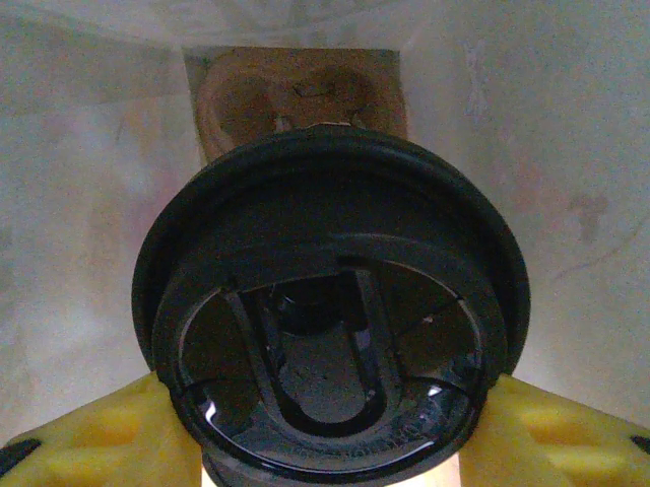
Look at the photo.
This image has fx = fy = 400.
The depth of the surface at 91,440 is 3 inches.
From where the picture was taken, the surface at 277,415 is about 3 inches away.
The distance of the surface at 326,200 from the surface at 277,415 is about 2 inches.
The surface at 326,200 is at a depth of 3 inches.
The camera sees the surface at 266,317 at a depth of 3 inches.
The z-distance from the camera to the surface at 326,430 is 3 inches.
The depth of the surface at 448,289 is 3 inches.
